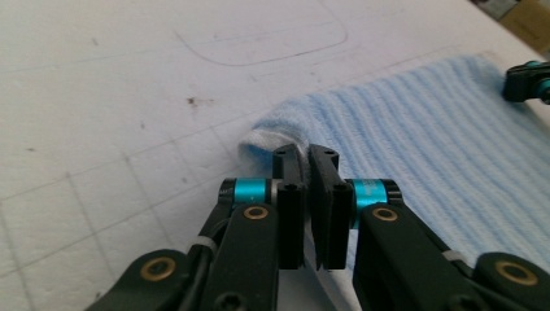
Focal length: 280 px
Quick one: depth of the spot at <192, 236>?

106 mm.

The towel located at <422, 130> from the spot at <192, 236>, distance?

166 mm.

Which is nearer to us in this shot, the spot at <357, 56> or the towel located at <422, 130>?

The towel located at <422, 130>.

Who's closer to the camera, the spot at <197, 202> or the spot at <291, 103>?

The spot at <197, 202>.

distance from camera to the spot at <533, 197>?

197 mm.

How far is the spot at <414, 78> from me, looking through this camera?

230 mm.

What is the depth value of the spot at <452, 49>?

310 mm.

